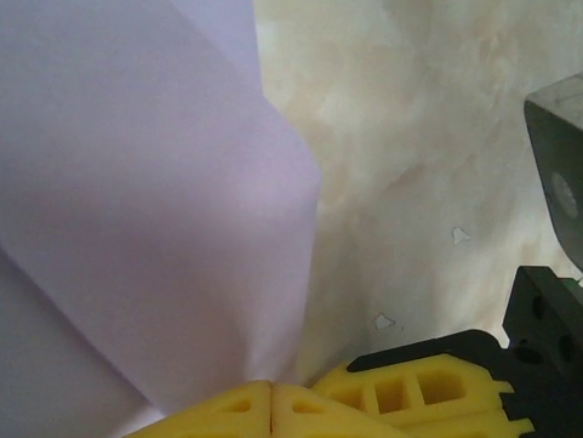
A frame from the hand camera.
Q1. Is it the spot at pixel column 236, row 92 or the spot at pixel column 575, row 69 that's farther from the camera? Answer in a sentence.
A1. Given the spot at pixel column 236, row 92 and the spot at pixel column 575, row 69, the farther one from the lens is the spot at pixel column 575, row 69.

Q2. State how much farther from the camera the spot at pixel column 542, row 369 is than the spot at pixel column 325, row 411. In cm, please. Answer in a sentence.
A2. The spot at pixel column 542, row 369 is farther from the camera than the spot at pixel column 325, row 411 by 3.5cm.

Q3. Which is at less depth: the spot at pixel column 349, row 11 or the spot at pixel column 541, row 421? Answer in a sentence.
A3. Between the spot at pixel column 541, row 421 and the spot at pixel column 349, row 11, the nearer to the camera turns out to be the spot at pixel column 541, row 421.

Q4. how far away is the spot at pixel column 520, row 368 from the camera in this shot
In cm, please. Answer in a sentence.
A4. The camera is separated from the spot at pixel column 520, row 368 by 11.3cm.

